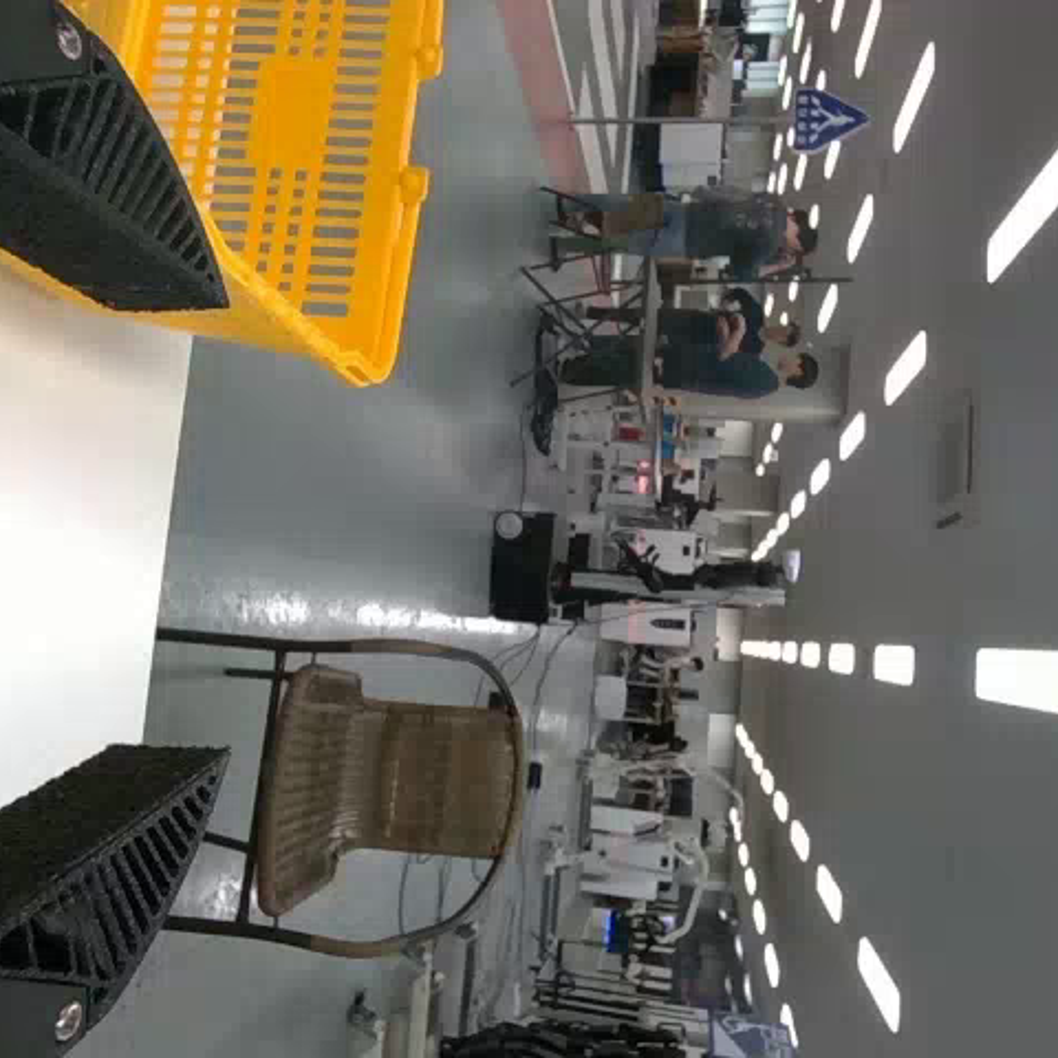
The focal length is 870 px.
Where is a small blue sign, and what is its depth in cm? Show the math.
Location: (827, 117)
Opposite edges: (793, 117), (859, 128)
Size in pixels = √((859 - 793)² + (128 - 117)²) = 67 px
Actual size ≈ 42.5 cm
Distance from the camera = focal length · actual size / size in pixels = 870 · 42.5 / 67 = 551.9 cm
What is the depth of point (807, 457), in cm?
815.8
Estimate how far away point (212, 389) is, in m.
1.934
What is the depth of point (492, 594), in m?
4.569
